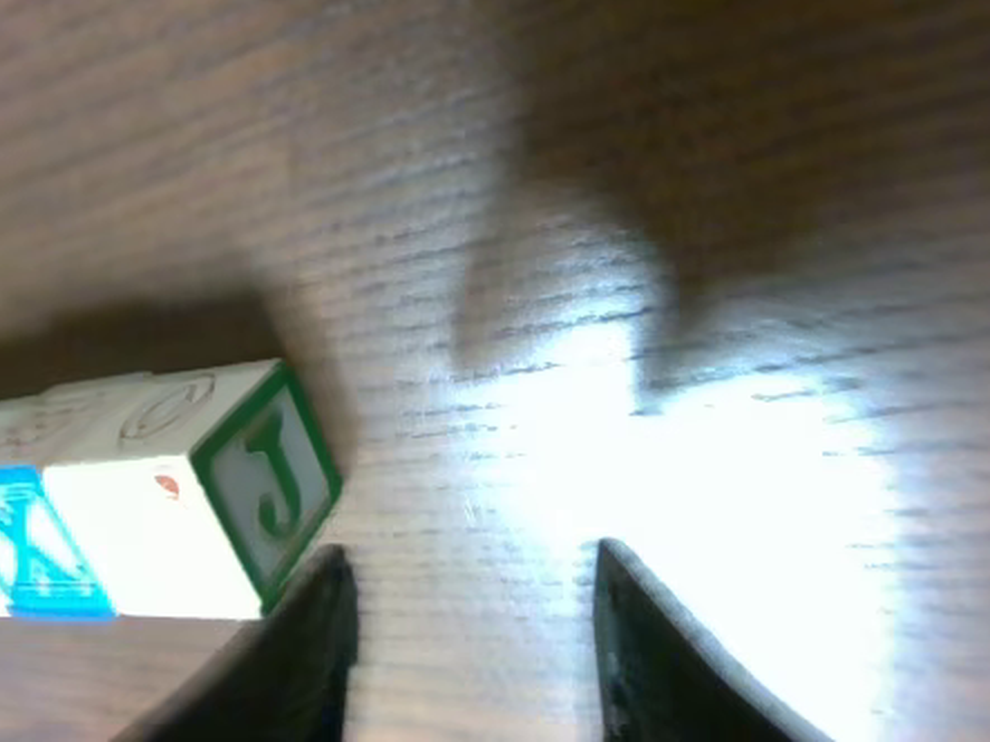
Grasp planning: width of the block at [193, 483]? Roughly is fine.
Answer: 4 centimetres
